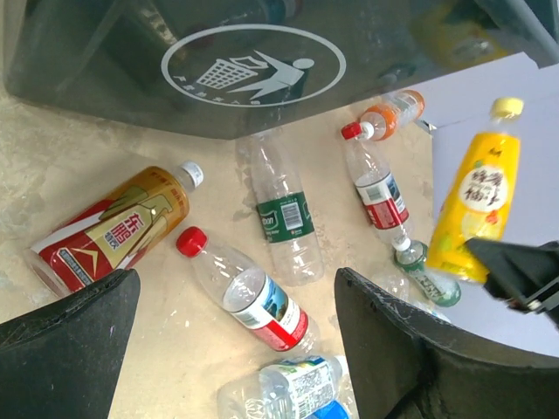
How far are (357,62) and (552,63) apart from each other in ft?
0.428

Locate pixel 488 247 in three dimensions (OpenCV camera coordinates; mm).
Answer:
(229, 42, 427)

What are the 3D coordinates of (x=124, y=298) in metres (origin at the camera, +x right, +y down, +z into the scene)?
(-0.054, 0.031, 0.127)

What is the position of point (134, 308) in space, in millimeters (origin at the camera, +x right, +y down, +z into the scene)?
(-55, 38, 139)

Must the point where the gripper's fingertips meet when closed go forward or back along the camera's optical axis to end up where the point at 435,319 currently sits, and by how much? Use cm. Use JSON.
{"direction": "back", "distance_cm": 5.4}

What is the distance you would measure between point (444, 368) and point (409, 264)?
688mm

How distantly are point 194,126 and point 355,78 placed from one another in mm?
186

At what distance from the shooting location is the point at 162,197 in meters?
0.347

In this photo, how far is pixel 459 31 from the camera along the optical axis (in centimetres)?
22.9

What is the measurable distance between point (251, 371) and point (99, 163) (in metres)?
0.313

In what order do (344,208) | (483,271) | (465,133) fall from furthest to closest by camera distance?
(465,133), (344,208), (483,271)

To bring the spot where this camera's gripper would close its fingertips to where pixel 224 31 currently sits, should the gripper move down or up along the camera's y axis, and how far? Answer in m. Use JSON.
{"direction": "up", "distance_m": 0.128}

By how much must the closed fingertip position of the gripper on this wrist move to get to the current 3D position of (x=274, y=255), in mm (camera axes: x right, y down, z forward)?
(10, 35, 350)

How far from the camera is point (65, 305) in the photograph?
0.096 meters

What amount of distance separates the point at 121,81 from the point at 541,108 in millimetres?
882

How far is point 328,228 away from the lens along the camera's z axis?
622mm

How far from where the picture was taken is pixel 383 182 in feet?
2.111

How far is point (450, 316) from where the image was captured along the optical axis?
2.830ft

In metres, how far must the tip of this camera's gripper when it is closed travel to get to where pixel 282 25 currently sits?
0.145

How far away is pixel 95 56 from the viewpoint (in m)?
0.239

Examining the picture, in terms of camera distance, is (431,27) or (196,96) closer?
(431,27)

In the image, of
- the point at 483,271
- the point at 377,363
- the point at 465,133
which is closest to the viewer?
the point at 377,363

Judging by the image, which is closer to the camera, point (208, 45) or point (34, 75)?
point (208, 45)

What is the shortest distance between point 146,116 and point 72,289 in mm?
177

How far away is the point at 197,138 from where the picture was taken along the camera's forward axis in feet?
1.518

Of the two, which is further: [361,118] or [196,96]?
[361,118]

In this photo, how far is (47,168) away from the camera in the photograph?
337 mm
